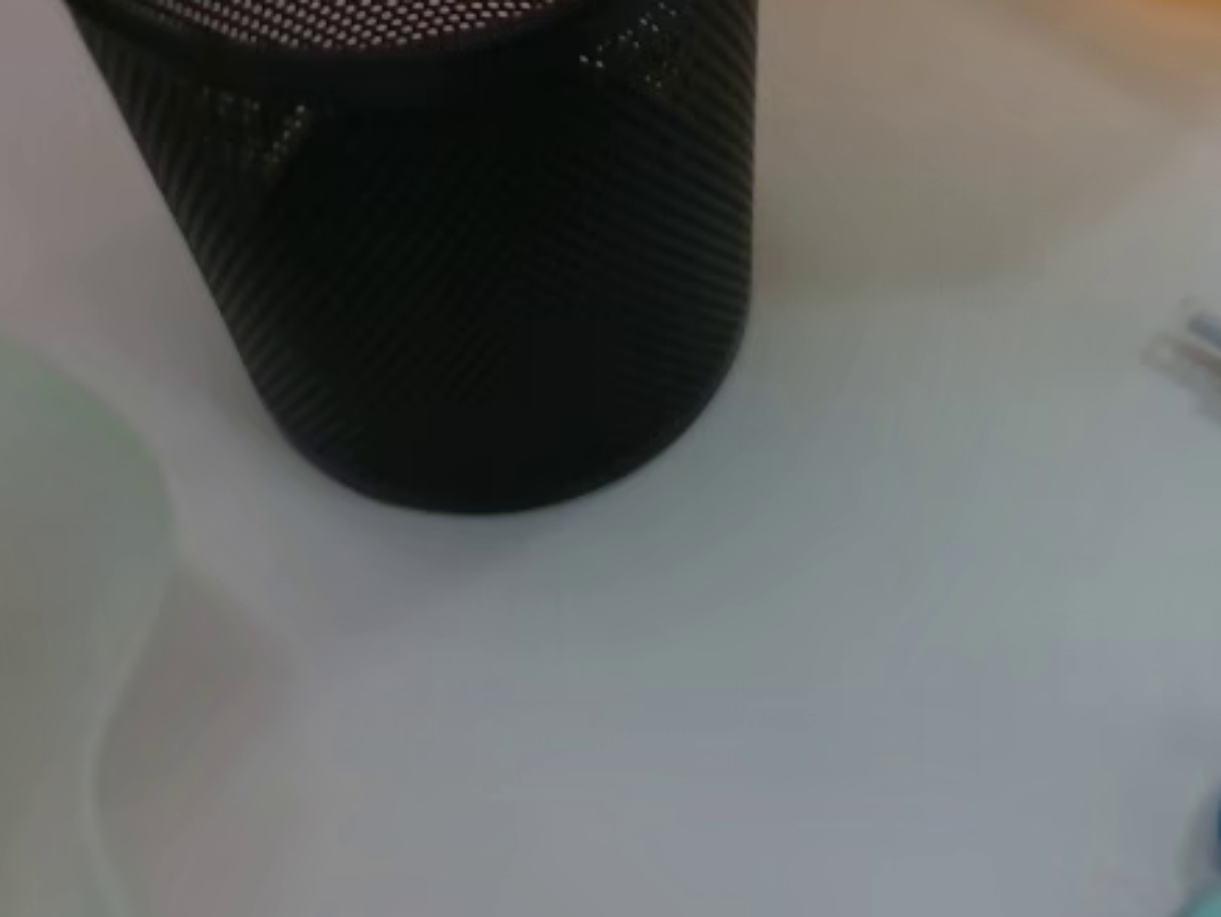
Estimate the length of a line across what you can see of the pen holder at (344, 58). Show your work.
True size ~ 7.3 cm
Endpoints: (96, 58), (754, 58)
Size in pixels = 754 - 96 = 658 px
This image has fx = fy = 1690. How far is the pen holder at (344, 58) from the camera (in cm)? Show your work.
Depth = focal length * true size / size in pixels = 1690 * 7.3 / 658 = 18.7 cm
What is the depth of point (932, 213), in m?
0.271
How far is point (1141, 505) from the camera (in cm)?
24.3
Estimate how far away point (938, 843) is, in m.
0.220
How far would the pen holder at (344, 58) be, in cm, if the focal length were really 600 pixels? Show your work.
Depth = focal length * true size / size in pixels = 600 * 7.3 / 658 = 6.7 cm
